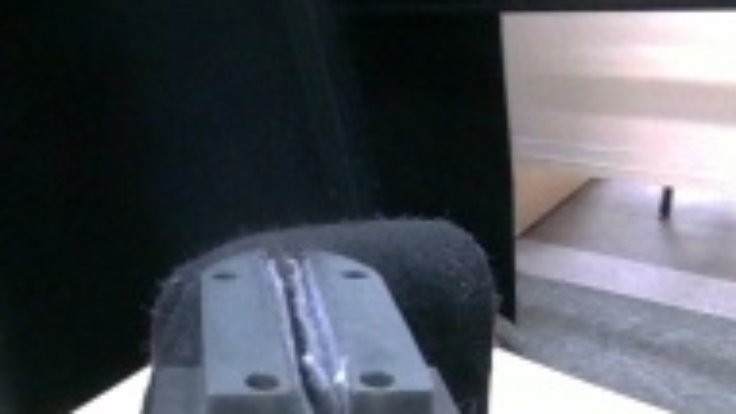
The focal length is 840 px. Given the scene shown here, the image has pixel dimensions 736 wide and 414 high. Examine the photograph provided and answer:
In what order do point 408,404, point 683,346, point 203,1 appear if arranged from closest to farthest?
point 408,404, point 203,1, point 683,346

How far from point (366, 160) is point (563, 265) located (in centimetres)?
56.6

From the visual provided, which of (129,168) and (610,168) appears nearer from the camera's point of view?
(129,168)

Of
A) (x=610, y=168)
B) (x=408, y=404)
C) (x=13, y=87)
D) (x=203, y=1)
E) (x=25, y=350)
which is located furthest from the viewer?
(x=610, y=168)

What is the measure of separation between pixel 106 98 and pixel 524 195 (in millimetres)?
1097

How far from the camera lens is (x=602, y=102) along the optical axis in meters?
1.772

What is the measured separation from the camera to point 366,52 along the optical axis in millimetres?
1594

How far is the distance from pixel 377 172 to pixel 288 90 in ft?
0.803

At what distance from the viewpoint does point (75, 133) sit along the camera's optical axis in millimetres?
1414

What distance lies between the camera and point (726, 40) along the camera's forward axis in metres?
1.553

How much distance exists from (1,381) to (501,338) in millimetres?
999

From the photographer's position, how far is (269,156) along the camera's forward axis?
1.726 metres

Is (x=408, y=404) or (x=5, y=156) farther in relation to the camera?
(x=5, y=156)

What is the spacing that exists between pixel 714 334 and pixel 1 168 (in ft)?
4.323

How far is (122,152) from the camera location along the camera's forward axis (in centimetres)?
148.5

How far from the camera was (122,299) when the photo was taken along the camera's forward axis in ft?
5.059

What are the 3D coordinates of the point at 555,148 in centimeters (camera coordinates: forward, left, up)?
(190.4, -38.5, 11.9)

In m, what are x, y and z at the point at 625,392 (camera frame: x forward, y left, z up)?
(1.574, -0.445, -0.332)

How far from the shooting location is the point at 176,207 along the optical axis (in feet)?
5.223

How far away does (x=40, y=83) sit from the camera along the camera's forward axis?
1.352 metres

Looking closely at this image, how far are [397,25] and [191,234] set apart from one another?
546mm

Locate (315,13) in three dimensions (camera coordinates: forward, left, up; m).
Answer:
(1.575, 0.102, 0.352)

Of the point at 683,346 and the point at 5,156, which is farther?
the point at 683,346
